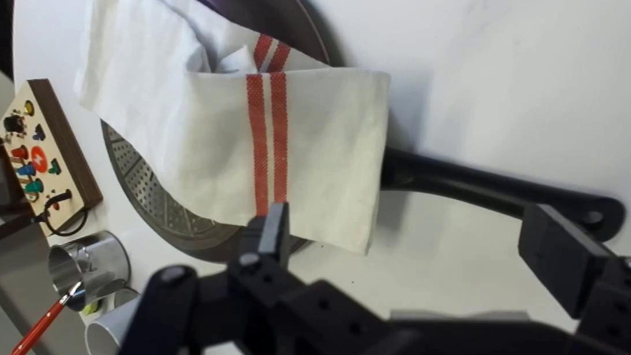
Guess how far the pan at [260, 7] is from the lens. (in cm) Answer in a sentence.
The pan at [260, 7] sits about 35.2 centimeters away.

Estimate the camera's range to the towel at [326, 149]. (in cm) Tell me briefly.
30.7 centimeters or so.

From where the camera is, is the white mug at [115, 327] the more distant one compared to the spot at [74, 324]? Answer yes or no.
No

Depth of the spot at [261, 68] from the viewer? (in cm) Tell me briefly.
Close to 31.2 centimeters.

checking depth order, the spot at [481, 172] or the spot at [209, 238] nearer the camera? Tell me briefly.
Looks like the spot at [481, 172].

